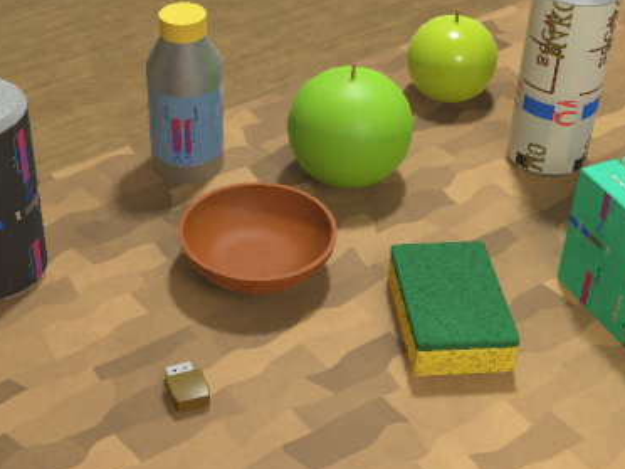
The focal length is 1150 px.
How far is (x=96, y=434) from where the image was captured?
1.959 feet

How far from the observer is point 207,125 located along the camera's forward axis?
750 millimetres

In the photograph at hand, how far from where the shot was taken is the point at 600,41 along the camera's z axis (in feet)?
2.395

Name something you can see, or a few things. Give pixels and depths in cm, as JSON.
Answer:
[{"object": "can", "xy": [563, 68], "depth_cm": 73.8}, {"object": "plug", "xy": [187, 387], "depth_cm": 61.3}]

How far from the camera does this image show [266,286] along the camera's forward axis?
66.0 centimetres

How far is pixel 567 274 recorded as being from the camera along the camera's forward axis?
70.0 cm

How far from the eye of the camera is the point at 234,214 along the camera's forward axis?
2.390 feet

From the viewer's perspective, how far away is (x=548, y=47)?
73.5cm

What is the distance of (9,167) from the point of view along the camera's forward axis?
24.45 inches
